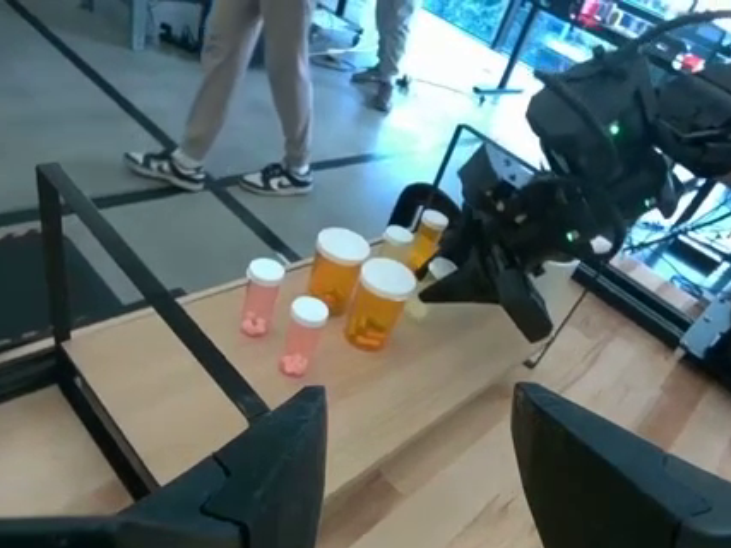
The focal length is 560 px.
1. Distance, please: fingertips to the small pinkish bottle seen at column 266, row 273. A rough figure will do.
31 cm
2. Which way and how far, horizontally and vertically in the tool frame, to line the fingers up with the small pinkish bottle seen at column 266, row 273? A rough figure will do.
9 cm to the left / 6 cm down
